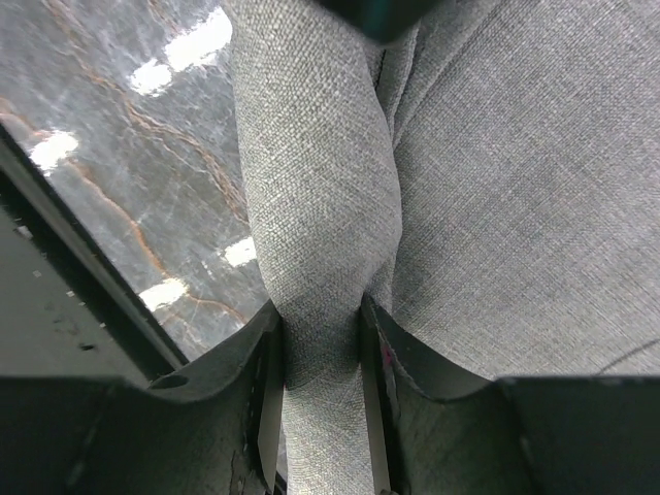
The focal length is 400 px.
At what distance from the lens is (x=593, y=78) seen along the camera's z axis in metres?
0.117

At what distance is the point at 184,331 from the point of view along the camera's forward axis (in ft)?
0.557

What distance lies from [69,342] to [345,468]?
13.1 centimetres

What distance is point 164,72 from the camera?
0.128 m

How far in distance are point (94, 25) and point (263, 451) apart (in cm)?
13.4

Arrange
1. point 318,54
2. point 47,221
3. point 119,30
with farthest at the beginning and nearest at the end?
1. point 47,221
2. point 119,30
3. point 318,54

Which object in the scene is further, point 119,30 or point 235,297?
point 235,297

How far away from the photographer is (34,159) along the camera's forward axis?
0.477ft

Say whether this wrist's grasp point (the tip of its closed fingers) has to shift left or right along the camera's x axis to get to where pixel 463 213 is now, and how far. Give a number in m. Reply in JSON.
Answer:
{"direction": "right", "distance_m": 0.048}

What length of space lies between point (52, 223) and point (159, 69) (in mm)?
78

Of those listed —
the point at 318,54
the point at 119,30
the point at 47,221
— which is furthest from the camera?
the point at 47,221

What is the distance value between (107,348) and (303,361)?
10.3 centimetres

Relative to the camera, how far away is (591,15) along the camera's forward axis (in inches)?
4.36

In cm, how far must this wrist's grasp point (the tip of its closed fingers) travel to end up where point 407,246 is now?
3.7

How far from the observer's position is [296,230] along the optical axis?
11.3 centimetres

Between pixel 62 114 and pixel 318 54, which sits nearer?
pixel 318 54

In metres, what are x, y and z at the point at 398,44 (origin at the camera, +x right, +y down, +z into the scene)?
(0.020, -0.057, 0.112)

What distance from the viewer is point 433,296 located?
150 mm

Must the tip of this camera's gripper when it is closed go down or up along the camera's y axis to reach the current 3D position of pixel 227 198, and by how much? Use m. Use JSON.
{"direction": "up", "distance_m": 0.039}

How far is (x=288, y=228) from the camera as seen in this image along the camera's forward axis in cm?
11.4

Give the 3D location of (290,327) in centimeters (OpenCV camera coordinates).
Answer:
(-1.2, 2.4, 12.5)

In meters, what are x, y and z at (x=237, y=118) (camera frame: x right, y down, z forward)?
(-0.026, -0.038, 0.116)

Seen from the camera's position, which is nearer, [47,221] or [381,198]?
[381,198]

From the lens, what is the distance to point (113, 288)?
167 mm

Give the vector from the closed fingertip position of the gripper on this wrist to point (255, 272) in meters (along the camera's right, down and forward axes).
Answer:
(-0.026, -0.011, 0.006)

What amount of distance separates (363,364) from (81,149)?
12.3cm

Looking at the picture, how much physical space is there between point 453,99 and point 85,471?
12.4cm
